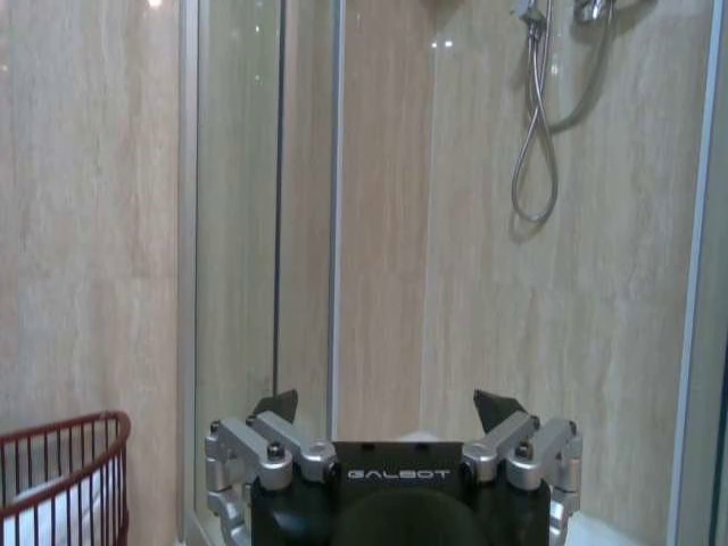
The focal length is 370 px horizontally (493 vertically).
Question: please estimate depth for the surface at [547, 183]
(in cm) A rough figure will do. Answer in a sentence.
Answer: The surface at [547, 183] sits 104 cm from the camera.

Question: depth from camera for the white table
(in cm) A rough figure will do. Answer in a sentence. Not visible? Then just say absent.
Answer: absent

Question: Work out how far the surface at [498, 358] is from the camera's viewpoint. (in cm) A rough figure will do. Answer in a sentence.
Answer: Along the camera's viewing axis, the surface at [498, 358] is 113 cm out.

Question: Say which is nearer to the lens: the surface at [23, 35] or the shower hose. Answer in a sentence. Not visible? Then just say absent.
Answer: Between the surface at [23, 35] and the shower hose, the one closer to the camera is the surface at [23, 35].

